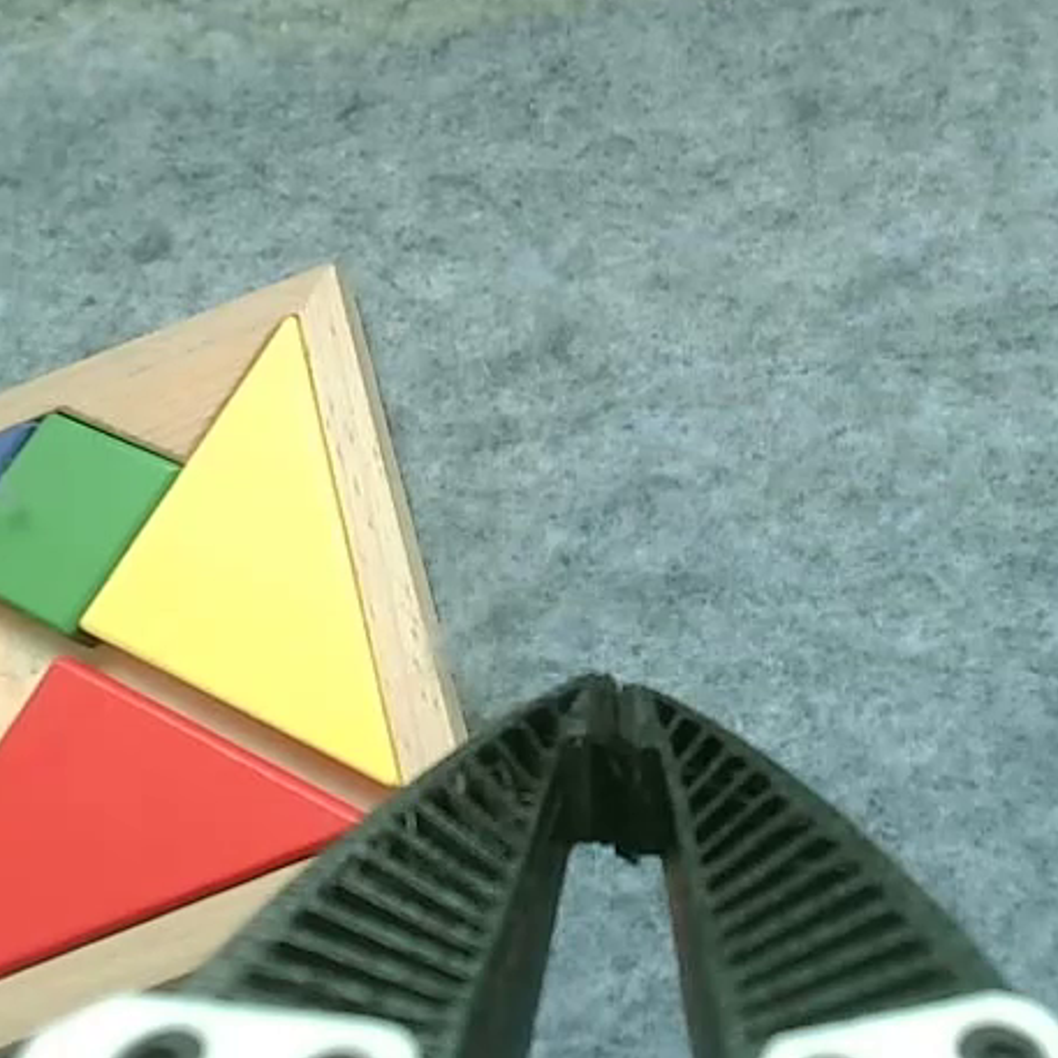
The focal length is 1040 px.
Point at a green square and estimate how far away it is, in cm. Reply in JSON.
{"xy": [49, 531], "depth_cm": 18.8}
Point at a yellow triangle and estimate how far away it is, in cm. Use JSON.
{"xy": [234, 593], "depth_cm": 17.7}
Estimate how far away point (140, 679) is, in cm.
17.8
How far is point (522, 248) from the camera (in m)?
0.210
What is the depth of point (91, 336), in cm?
22.0
